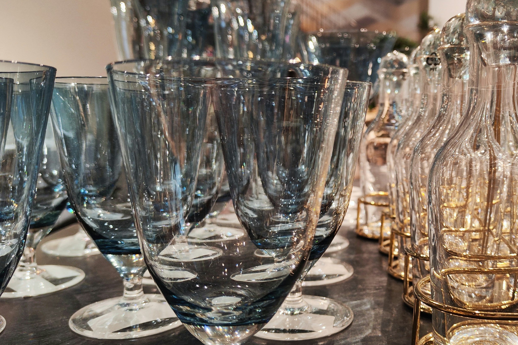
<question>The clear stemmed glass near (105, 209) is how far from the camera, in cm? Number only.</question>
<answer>44.5</answer>
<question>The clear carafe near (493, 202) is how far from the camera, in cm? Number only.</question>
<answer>38.8</answer>
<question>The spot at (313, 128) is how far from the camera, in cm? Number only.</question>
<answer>35.4</answer>
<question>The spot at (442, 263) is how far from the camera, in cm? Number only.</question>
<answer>37.5</answer>
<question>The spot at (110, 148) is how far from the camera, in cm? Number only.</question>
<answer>44.9</answer>
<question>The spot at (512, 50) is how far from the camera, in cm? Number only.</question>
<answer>36.1</answer>
